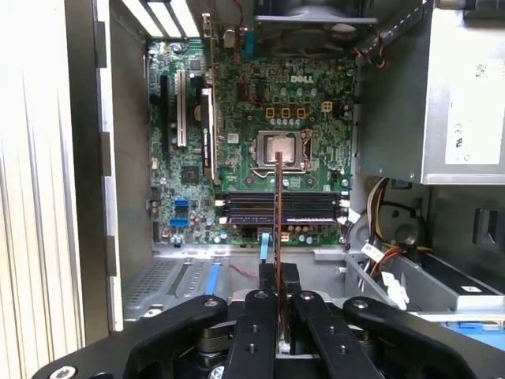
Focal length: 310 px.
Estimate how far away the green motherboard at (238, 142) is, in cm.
37.8
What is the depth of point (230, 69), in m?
0.368
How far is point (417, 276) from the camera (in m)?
0.316
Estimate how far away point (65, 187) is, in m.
0.390
